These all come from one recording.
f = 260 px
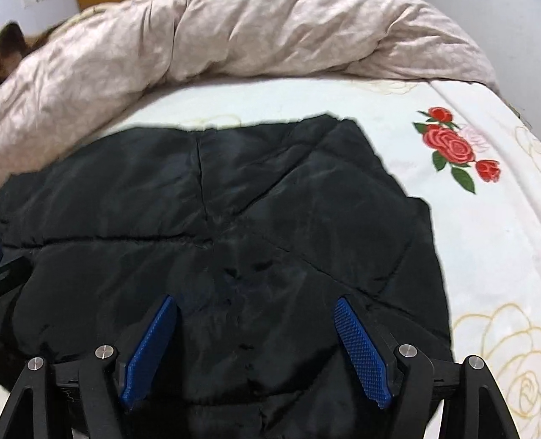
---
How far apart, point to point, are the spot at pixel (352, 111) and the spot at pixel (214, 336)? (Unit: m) 0.385 m
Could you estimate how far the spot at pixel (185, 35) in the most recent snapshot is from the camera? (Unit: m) 0.407 m
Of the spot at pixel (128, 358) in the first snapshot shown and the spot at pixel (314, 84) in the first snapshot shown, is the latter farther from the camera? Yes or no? yes
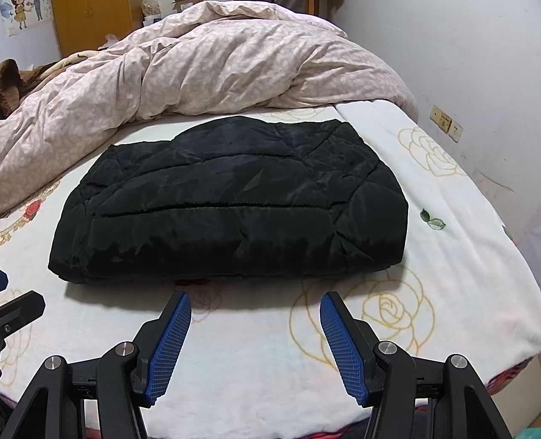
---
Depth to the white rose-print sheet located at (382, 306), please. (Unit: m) 0.295 m
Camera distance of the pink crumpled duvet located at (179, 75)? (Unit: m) 0.571 m
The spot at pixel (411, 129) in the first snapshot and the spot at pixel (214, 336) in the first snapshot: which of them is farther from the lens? the spot at pixel (411, 129) in the first snapshot
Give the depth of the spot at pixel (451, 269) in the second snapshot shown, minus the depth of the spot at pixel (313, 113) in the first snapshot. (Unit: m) -0.071 m
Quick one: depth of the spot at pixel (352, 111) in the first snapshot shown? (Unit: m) 0.378 m
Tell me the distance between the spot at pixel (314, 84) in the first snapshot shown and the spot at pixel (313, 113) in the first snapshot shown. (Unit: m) 0.119 m
